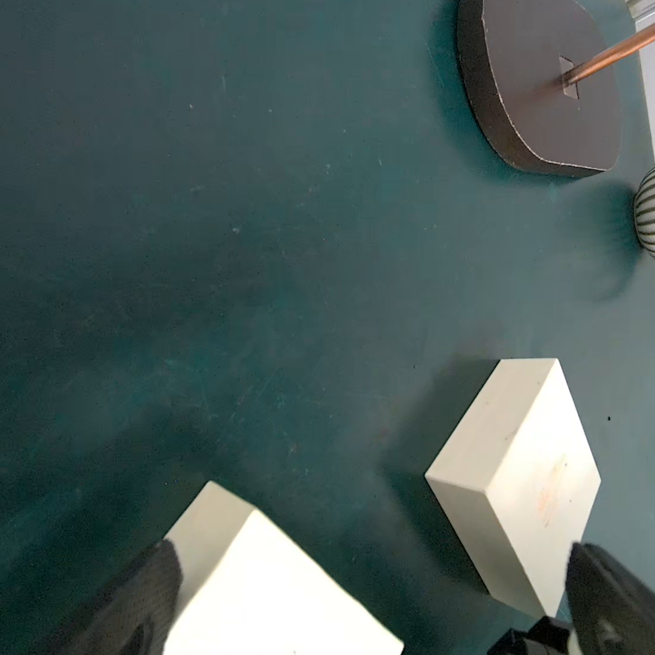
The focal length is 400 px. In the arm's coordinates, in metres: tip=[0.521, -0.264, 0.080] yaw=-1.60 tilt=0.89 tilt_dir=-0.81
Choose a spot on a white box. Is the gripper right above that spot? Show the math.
White box: pixel (266, 614)
Where the gripper would land: (260, 512)
Offset right in the picture: about -0.014 m
Offset up in the picture: about -0.015 m
Picture right, in the arm's axes = (cos(yaw), sin(yaw)) = (cos(-1.60), sin(-1.60)) = (-0.029, -1.000)
Picture up, in the arm's axes = (-sin(yaw), cos(yaw)) = (1.000, -0.029)
Move = offset right * picture right + offset up * picture up = -0.014 * (-0.029, -1.000) + (-0.015) * (1.000, -0.029) = (-0.015, 0.014) m
Target = tip + move = (0.521, -0.264) + (-0.015, 0.014) = (0.506, -0.250) m
Distance to move = sqrt((-0.015)^2 + 0.014^2) = 0.021 m
Lined up (within 0.02 m)? 0.021 >= 0.02, so no
